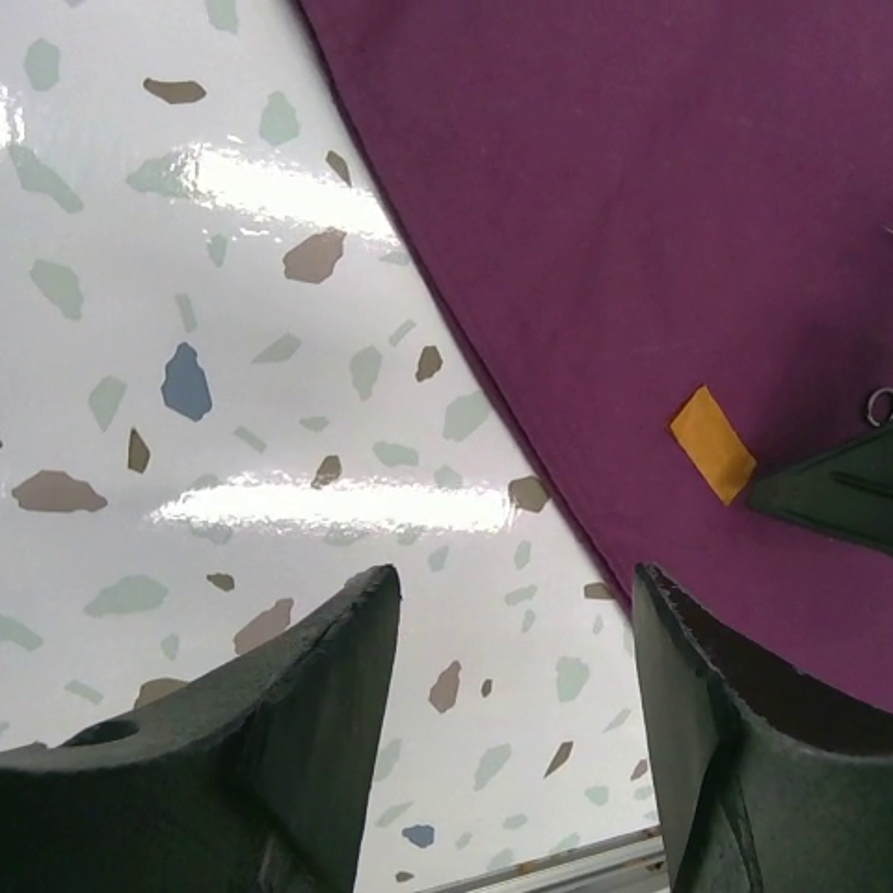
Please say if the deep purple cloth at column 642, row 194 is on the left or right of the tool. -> Right
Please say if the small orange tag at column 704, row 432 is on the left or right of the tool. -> Right
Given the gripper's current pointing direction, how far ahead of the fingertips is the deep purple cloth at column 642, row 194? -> 16.9 cm
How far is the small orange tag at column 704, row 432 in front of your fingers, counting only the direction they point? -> 13.2 cm
